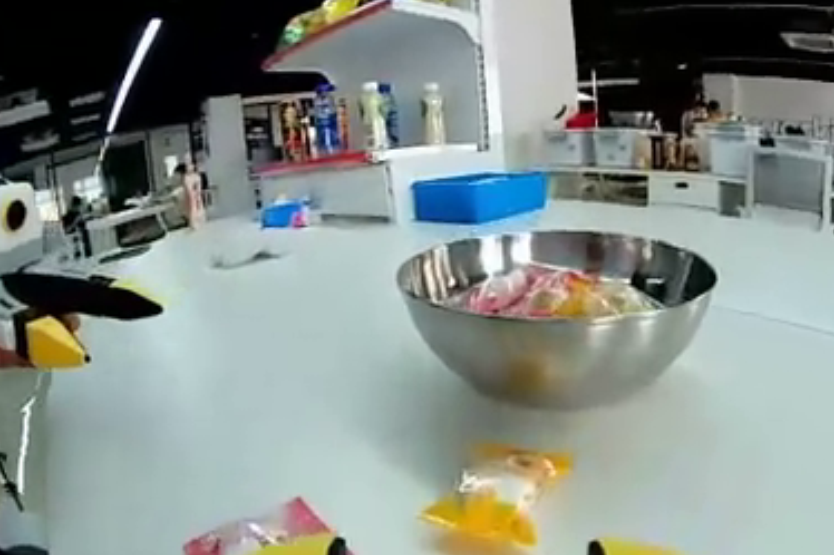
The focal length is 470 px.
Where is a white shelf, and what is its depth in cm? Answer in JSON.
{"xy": [413, 94], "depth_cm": 124.9}
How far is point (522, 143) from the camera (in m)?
2.923
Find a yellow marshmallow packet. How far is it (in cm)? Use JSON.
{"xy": [498, 500], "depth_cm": 20.0}
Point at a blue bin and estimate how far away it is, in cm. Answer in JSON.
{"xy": [482, 199], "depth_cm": 94.6}
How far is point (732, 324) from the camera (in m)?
0.399
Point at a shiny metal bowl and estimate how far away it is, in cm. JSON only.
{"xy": [556, 337], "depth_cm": 21.0}
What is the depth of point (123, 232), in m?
4.868
